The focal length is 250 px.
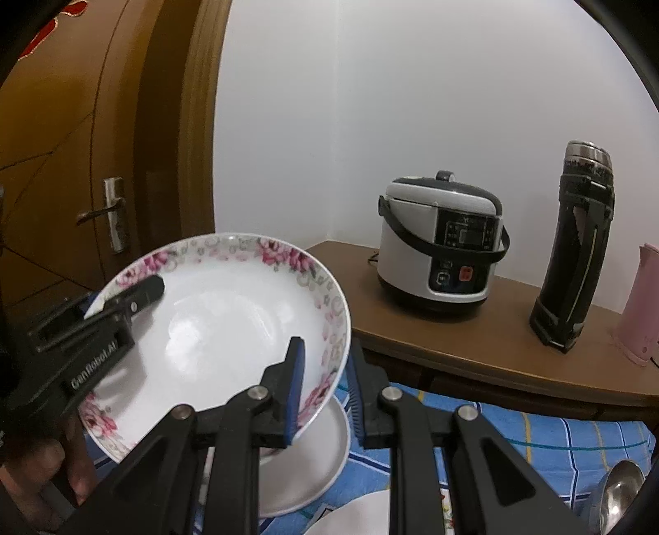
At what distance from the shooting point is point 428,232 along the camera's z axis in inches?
11.48

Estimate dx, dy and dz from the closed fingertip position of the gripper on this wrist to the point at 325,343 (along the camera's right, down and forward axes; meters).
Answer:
(0.001, -0.001, 0.010)

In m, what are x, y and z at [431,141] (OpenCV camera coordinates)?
(0.279, -0.356, 0.528)

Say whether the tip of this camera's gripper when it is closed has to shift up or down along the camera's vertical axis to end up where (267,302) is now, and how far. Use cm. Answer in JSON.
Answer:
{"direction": "up", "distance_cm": 2.2}

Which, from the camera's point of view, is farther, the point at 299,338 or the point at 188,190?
the point at 188,190

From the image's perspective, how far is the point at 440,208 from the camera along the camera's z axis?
0.276 metres

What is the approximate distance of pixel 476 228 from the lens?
272mm

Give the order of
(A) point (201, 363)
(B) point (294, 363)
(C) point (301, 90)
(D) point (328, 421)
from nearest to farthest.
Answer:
(B) point (294, 363) < (A) point (201, 363) < (D) point (328, 421) < (C) point (301, 90)

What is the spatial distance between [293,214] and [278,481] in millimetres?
534

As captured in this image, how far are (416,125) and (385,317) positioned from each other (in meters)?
0.521

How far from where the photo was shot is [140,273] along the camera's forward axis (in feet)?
0.516

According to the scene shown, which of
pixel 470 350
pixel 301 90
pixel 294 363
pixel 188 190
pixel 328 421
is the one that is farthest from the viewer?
pixel 301 90

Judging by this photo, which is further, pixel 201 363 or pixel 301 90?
pixel 301 90

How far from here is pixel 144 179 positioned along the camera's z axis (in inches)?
13.94

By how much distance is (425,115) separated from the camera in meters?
0.507

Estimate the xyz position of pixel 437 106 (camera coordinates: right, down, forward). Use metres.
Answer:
(0.294, -0.446, 0.481)

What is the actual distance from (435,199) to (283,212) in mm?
357

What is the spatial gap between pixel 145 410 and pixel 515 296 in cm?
53.5

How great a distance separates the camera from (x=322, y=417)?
8.82 inches

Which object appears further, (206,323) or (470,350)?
(470,350)

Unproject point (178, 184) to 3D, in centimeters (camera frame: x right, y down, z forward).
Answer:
(-21.0, -14.1, 30.5)

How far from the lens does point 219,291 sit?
176 millimetres

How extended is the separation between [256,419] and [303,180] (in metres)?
0.586

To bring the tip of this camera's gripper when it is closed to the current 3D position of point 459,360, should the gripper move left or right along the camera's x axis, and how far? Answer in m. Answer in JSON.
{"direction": "right", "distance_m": 0.152}

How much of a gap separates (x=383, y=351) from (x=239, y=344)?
0.187 m

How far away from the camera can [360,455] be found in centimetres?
18.4

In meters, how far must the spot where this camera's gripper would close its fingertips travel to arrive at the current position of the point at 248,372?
0.049
